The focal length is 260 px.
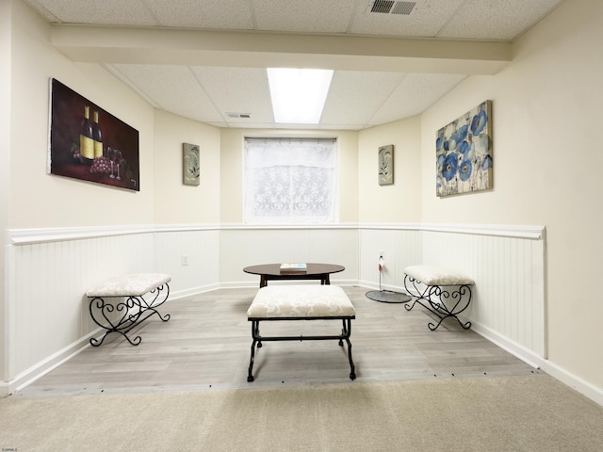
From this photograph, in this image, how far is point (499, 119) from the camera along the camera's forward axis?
2.21 meters

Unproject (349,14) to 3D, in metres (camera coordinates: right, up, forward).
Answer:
(0.33, 1.46, 1.79)

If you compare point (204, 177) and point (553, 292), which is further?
point (204, 177)

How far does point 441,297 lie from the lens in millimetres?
2932

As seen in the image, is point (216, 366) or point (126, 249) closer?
point (216, 366)

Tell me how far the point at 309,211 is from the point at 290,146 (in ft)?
3.54

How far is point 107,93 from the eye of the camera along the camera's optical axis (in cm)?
245

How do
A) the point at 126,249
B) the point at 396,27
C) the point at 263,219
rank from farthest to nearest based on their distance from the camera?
the point at 263,219 → the point at 126,249 → the point at 396,27

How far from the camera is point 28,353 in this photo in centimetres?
171

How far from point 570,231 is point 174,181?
393 centimetres

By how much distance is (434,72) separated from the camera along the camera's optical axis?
2287mm

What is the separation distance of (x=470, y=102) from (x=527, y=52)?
61 centimetres

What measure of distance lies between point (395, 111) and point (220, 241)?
3.08 m

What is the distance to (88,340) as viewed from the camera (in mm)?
2203

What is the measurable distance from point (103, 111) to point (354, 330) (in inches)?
122

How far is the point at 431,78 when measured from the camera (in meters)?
2.58

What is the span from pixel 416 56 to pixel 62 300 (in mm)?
3304

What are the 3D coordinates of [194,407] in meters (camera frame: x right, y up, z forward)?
(-0.60, -1.03, 1.47)

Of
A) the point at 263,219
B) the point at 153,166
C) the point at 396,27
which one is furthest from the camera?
the point at 263,219

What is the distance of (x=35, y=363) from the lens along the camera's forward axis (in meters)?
1.76

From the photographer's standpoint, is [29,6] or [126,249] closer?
[29,6]

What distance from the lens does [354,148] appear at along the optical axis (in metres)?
4.12

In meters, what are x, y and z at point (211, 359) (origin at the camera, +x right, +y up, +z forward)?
(-0.69, -1.02, 1.98)
